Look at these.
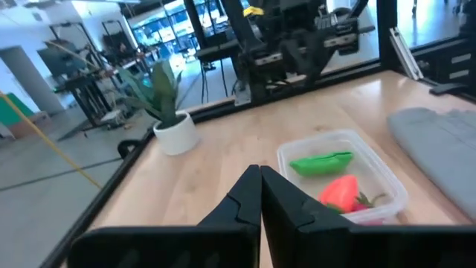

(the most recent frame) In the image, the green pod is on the right.
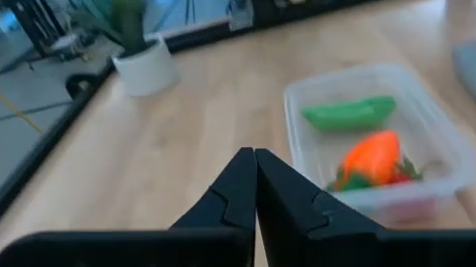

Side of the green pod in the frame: right.
